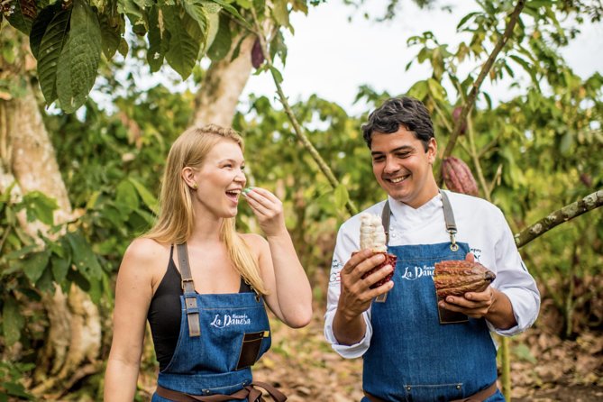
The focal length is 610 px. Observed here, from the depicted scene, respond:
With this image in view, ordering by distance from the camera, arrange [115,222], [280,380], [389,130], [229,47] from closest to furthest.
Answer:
[389,130], [229,47], [115,222], [280,380]

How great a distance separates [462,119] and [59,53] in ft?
4.96

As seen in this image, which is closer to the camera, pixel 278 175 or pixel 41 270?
pixel 41 270

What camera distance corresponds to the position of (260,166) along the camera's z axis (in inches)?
242

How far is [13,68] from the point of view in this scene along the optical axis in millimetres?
3707

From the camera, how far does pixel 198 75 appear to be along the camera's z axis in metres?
4.74

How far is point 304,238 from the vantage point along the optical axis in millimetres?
6219

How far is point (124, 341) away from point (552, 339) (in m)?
4.09

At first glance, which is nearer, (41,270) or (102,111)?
(41,270)

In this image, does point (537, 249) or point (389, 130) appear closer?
point (389, 130)

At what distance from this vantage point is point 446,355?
1.73 metres

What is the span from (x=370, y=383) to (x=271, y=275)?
0.47 metres

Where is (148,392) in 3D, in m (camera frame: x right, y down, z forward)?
(-0.95, 1.18, 3.75)

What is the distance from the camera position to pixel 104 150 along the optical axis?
4.61 metres

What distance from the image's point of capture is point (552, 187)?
580cm

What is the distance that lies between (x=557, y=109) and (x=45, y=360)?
3.40 m

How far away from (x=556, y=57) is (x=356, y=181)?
8.05 ft

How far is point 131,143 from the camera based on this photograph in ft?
15.0

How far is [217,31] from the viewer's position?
2.25 m

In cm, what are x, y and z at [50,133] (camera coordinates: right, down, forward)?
(-186, -50, 451)

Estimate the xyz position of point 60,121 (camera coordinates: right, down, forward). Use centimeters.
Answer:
(-179, -59, 450)

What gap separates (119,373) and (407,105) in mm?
1172

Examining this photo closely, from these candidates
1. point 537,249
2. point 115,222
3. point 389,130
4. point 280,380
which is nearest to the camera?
point 389,130
